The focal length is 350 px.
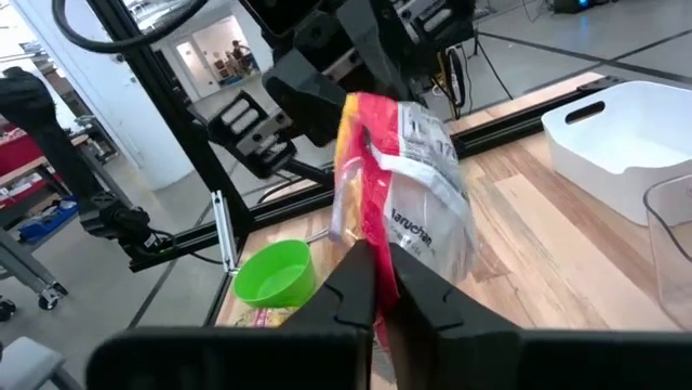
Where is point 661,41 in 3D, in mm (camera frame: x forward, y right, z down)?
(2802, 2531, -1234)

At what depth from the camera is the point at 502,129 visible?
0.658m

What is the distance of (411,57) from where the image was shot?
0.704 ft

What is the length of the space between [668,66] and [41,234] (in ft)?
17.068

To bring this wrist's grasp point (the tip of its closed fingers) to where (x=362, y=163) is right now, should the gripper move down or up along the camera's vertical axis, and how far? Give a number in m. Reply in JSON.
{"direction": "up", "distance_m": 0.029}

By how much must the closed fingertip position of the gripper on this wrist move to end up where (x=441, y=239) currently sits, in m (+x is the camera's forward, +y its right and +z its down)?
(0.010, 0.022, -0.004)

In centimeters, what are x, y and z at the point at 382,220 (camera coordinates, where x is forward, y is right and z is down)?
(9.8, 1.0, 0.7)

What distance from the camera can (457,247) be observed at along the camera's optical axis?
12.4 cm

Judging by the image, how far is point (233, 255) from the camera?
630 mm

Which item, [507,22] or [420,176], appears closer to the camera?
[420,176]

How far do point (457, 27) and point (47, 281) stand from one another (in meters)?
3.694

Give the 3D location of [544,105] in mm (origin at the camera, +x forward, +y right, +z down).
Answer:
(652, 371, -168)

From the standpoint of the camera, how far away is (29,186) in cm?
329.4

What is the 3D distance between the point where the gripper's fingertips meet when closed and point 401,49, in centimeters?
15.0

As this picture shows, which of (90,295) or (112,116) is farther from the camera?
(112,116)

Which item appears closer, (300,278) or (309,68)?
(309,68)

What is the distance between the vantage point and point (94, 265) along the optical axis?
3.242 m

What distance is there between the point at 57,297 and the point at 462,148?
356.0 centimetres

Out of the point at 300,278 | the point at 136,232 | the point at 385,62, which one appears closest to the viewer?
the point at 385,62

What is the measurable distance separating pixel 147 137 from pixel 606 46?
4510 millimetres

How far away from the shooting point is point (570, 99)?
2.108ft

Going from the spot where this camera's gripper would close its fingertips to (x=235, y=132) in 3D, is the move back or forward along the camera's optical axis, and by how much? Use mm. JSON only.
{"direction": "forward", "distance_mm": 121}

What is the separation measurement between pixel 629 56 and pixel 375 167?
3.680 meters

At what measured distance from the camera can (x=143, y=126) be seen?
3.628m

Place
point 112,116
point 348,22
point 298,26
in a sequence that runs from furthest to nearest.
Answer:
1. point 112,116
2. point 298,26
3. point 348,22

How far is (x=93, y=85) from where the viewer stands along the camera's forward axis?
3364 millimetres

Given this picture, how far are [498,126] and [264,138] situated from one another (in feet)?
1.823
